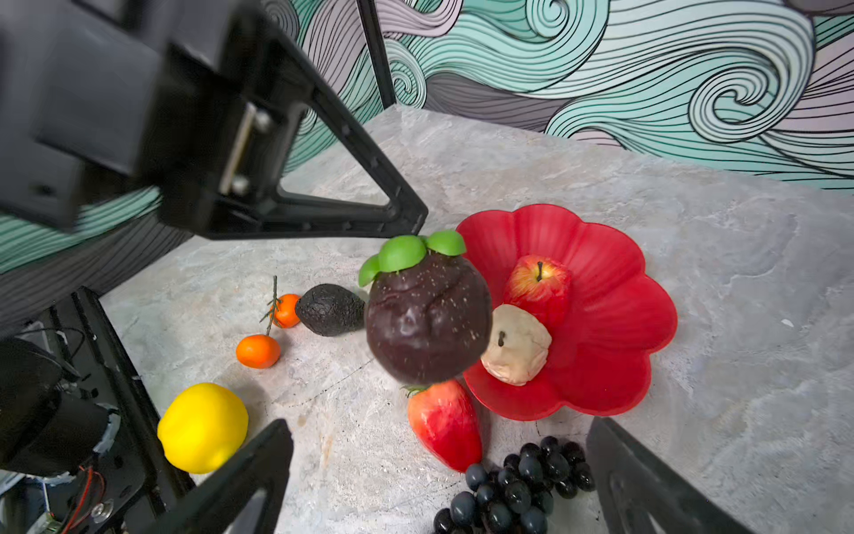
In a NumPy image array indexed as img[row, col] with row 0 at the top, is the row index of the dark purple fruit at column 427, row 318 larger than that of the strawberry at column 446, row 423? no
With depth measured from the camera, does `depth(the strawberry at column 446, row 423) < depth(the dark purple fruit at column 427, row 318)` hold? no
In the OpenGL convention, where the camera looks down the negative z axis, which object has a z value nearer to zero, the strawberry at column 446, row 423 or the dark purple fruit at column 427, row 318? the dark purple fruit
